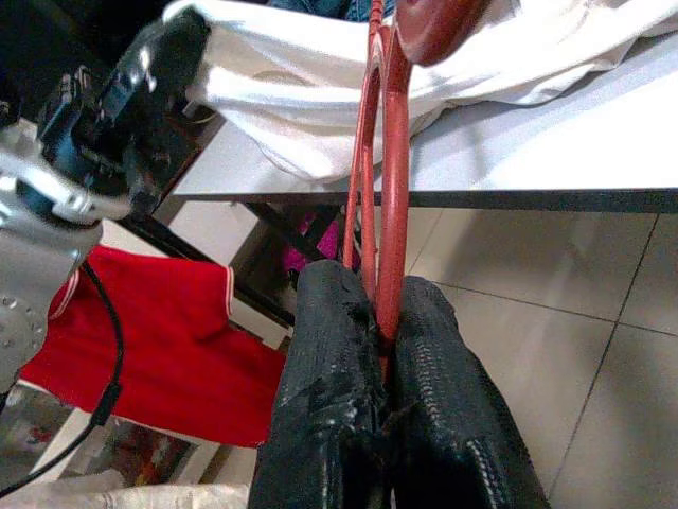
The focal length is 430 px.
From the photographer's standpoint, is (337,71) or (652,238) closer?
(337,71)

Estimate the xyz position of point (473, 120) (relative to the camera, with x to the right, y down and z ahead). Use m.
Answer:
(0.082, -0.081, 0.270)

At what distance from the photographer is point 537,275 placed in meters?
0.945

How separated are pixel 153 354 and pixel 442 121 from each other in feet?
1.716

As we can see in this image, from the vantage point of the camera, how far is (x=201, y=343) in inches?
26.28

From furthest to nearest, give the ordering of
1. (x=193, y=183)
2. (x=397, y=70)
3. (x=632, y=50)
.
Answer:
(x=193, y=183) → (x=632, y=50) → (x=397, y=70)

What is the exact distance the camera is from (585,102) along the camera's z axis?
0.220 m

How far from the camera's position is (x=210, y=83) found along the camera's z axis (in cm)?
24.5

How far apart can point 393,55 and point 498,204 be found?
19.2 centimetres

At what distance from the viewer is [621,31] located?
0.212 m

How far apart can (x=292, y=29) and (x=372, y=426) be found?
23.0 cm

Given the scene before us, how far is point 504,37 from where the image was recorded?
0.796 feet

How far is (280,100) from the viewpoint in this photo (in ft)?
0.816

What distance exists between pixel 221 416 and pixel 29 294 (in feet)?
1.742

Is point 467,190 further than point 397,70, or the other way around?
point 467,190

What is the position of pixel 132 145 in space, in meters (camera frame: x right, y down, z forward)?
(-0.114, -0.056, 0.231)

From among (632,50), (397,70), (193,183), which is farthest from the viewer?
(193,183)

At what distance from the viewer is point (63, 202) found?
0.726ft

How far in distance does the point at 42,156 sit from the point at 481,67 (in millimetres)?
244

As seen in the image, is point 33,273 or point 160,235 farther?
point 160,235

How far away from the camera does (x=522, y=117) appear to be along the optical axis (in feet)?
0.797

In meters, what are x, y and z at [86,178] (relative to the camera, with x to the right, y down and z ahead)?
(-0.136, -0.038, 0.225)

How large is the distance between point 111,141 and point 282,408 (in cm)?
21.8
